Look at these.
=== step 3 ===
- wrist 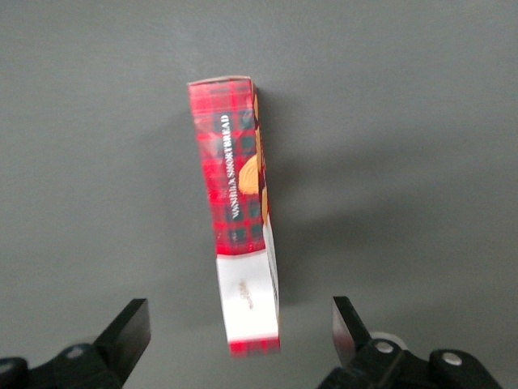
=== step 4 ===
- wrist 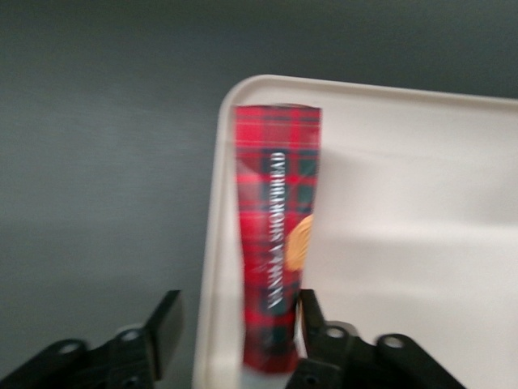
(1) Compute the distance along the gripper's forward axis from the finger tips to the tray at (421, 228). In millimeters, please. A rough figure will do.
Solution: 88 mm
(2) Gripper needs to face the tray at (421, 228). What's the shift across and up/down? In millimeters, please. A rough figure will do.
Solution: Right 140 mm, up 15 mm
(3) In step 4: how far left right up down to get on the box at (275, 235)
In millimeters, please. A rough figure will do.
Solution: Right 18 mm, up 40 mm
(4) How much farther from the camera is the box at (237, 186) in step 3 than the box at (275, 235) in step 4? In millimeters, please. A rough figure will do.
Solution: 80 mm
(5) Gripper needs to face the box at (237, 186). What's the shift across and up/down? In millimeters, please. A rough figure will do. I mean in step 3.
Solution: Left 4 mm, up 51 mm
